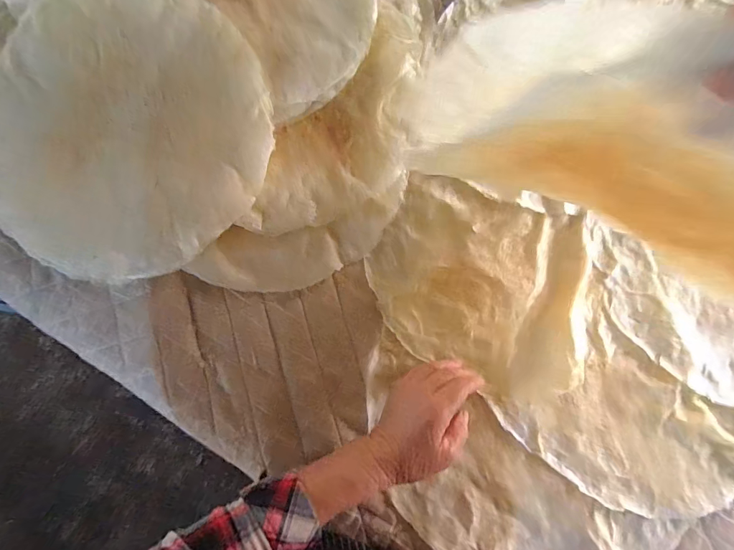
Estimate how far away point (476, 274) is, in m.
0.474
